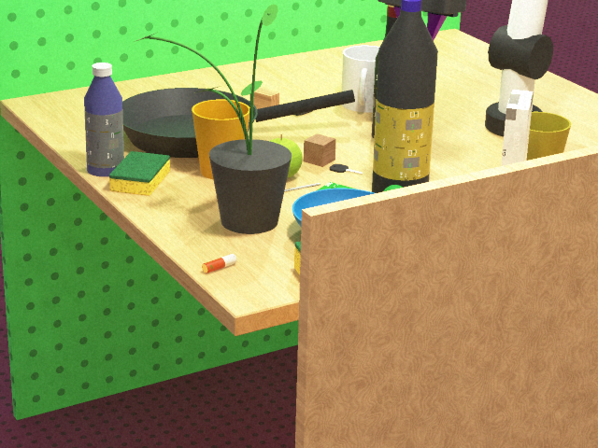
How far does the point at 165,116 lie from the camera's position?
8.053ft

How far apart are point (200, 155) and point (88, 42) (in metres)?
0.475

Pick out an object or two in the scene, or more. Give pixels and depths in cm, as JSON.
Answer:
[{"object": "battery", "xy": [219, 263], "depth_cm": 192.6}, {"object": "block", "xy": [265, 98], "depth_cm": 248.4}]

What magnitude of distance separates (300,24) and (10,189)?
65.6 centimetres

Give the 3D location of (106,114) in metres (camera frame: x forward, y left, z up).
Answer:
(2.173, 0.297, 0.170)

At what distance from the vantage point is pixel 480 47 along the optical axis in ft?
9.420

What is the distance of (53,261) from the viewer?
270.3 cm

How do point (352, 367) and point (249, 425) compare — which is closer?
point (352, 367)

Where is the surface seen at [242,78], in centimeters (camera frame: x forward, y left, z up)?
(265.7, 10.7, 27.5)

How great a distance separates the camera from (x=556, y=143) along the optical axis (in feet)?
7.213

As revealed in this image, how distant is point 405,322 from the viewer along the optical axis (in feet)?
5.563

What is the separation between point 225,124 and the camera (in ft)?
7.097

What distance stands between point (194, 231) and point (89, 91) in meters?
0.306

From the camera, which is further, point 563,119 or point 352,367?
point 563,119

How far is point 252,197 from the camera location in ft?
6.574

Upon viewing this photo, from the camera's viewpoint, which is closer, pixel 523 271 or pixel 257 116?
pixel 523 271

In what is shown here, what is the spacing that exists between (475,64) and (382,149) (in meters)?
0.707

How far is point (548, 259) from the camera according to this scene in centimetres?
178.0
